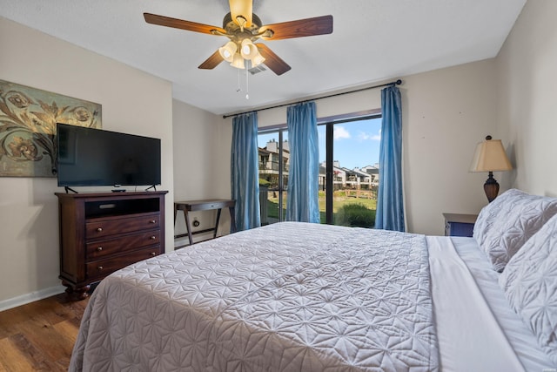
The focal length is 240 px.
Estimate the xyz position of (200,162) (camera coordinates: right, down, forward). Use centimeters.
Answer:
(-142, -43, 441)

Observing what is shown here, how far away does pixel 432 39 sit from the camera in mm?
2264

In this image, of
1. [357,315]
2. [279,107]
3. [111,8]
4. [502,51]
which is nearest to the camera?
[357,315]

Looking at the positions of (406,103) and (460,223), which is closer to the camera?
(460,223)

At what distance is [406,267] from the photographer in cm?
116

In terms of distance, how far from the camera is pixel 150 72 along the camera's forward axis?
9.68ft

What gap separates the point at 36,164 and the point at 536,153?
4.02 m

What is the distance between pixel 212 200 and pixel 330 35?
2.97 m

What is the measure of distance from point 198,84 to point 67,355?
3031mm

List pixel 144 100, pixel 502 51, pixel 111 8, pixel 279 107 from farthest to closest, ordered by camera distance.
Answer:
1. pixel 279 107
2. pixel 144 100
3. pixel 502 51
4. pixel 111 8

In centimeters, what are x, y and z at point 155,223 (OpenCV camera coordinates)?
(-138, 42, 272)

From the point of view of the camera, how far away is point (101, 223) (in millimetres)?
2275

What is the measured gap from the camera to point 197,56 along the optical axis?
258 cm

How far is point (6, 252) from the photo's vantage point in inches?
79.7

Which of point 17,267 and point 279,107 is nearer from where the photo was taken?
point 17,267

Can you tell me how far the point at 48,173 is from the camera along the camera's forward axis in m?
2.23

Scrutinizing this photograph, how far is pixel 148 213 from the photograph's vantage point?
2654 mm

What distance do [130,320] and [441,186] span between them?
3.17m

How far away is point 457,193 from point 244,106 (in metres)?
3.36

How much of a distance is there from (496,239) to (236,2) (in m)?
2.01

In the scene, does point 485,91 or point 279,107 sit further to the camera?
point 279,107

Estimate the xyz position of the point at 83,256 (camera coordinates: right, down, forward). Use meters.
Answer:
(-1.74, 0.63, 2.16)

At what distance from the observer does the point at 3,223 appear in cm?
201
